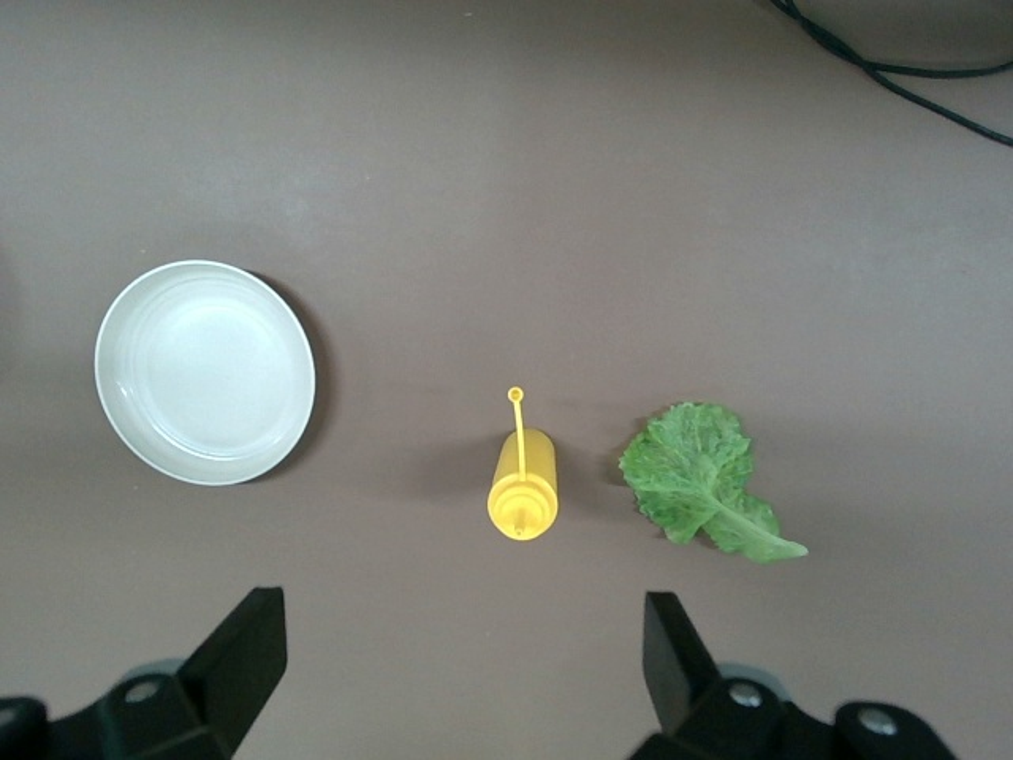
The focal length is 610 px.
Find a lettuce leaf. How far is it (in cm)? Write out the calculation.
Location: (687, 466)
Edge pixels: (663, 413), (734, 551)
Size in pixels = sqrt((734 - 663)**2 + (551 - 413)**2) = 155 px
Actual size ~ 13.7 cm
Depth = focal length * actual size / size in pixels = 610 * 13.7 / 155 = 53.9 cm
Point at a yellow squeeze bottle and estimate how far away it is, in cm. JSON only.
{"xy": [523, 497], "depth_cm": 40.3}
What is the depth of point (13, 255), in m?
0.55
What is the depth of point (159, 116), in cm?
52.6
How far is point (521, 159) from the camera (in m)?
0.52
